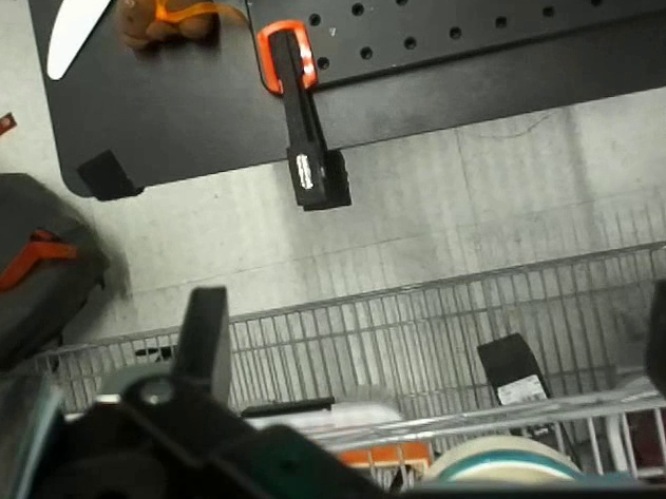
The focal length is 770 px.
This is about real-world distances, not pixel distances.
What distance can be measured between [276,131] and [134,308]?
887 millimetres

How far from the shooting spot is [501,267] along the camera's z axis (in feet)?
3.89

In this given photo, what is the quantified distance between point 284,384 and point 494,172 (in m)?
0.47

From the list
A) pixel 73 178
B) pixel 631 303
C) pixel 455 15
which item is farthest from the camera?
pixel 631 303

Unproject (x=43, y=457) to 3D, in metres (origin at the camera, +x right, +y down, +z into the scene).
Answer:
(-0.038, 0.027, 0.100)

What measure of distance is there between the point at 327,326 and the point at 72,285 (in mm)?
395

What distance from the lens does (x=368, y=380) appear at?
48.18 inches

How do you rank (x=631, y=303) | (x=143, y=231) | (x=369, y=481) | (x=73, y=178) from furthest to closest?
(x=143, y=231) > (x=631, y=303) > (x=73, y=178) > (x=369, y=481)

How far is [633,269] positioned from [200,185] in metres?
0.68

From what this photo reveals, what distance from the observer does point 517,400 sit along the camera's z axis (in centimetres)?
95.3

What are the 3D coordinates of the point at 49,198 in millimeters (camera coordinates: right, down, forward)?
(-453, -81, 1218)

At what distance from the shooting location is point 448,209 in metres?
1.20

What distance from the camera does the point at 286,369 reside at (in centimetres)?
124.7

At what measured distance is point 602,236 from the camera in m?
1.15

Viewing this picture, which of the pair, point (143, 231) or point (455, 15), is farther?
point (143, 231)

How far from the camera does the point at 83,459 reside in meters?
0.11

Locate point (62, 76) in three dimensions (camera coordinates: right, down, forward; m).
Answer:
(-0.179, -0.115, 0.504)

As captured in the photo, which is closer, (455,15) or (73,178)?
(455,15)

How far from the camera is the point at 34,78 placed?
4.268 feet

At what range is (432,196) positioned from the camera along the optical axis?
1206mm

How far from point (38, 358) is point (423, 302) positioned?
64.4 cm

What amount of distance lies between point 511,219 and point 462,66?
74.2cm

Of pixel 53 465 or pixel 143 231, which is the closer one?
pixel 53 465
